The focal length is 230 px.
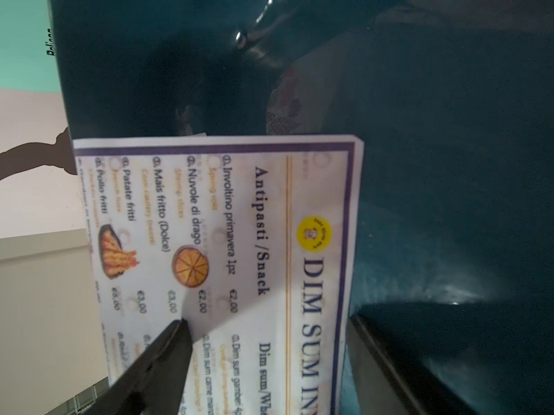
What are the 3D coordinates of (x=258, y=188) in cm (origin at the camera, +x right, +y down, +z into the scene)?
(-0.6, -0.6, 7.9)

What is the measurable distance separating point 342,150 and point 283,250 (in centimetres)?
3.7

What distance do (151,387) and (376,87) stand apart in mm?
105

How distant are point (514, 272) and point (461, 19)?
6.1 cm

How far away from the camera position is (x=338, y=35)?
0.232 ft

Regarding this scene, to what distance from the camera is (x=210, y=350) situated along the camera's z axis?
94 mm

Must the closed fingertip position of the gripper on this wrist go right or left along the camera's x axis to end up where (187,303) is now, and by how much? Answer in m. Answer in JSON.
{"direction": "left", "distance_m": 0.032}

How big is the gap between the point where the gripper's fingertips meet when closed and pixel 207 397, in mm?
37

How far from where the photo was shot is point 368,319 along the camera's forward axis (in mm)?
85

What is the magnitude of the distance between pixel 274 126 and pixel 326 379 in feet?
0.311

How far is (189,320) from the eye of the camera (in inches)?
3.59

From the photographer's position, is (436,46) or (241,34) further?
(241,34)

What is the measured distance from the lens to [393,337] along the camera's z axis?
0.082 metres

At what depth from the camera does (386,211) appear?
76 mm

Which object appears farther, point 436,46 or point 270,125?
point 270,125

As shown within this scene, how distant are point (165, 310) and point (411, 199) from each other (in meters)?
0.095

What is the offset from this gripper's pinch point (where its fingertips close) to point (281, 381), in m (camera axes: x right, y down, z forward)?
(0.005, 0.019, 0.001)

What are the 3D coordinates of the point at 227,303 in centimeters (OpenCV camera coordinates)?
(-1.9, 3.4, 8.9)

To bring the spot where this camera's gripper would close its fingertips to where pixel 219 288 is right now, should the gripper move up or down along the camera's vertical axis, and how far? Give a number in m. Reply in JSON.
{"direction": "up", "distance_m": 0.019}

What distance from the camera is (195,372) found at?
96 millimetres

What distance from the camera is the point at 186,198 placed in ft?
0.264

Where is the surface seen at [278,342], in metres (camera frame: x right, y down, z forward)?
(0.000, 0.049, 0.093)

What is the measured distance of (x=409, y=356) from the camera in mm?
80

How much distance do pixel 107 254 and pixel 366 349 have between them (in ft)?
0.320

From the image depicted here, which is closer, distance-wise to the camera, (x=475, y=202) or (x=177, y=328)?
(x=475, y=202)
